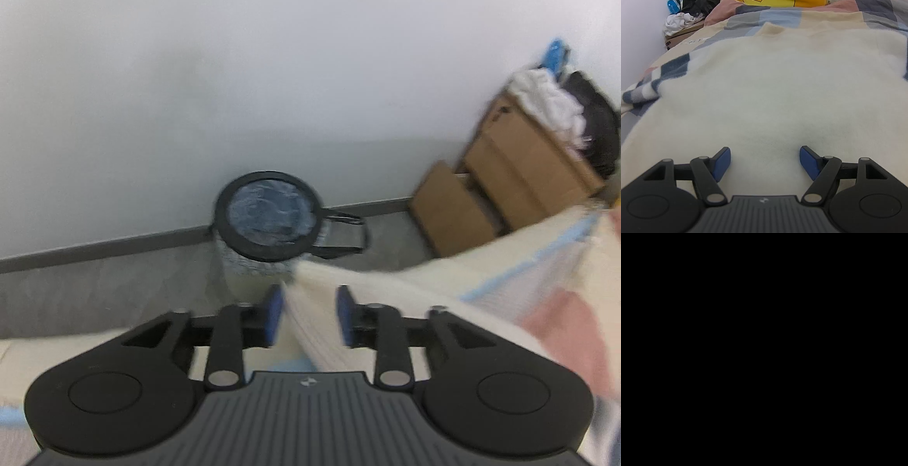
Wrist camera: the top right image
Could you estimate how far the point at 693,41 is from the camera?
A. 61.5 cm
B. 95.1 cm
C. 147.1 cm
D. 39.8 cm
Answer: A.
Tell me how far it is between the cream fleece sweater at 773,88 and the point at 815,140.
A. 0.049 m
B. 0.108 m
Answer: B.
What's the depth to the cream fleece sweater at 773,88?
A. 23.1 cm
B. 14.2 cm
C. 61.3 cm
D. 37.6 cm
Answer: A.
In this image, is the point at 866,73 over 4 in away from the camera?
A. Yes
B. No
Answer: A.
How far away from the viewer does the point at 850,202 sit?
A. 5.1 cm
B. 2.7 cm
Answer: A.
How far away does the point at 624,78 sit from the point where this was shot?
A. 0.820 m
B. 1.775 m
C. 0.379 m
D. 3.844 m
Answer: A.
